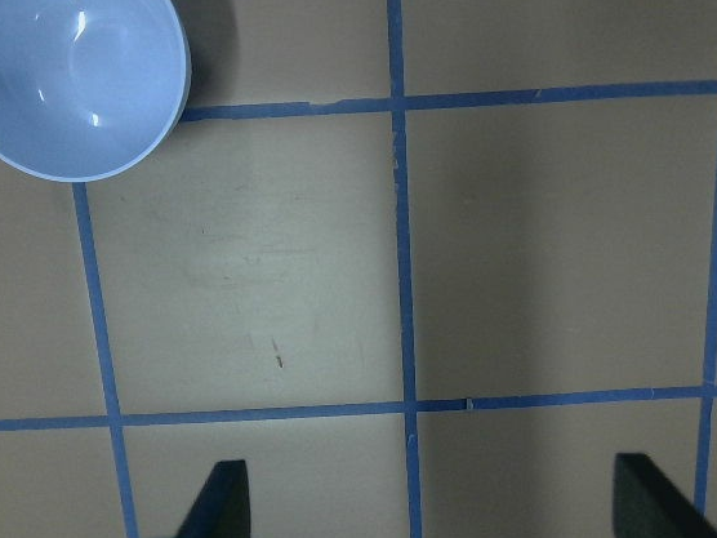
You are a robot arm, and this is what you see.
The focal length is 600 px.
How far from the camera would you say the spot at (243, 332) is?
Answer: Approximately 47.5 centimetres.
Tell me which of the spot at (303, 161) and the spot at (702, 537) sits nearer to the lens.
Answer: Going with the spot at (702, 537).
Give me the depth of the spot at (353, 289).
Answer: About 46.4 centimetres from the camera.
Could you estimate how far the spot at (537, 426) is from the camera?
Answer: About 48.6 centimetres from the camera.
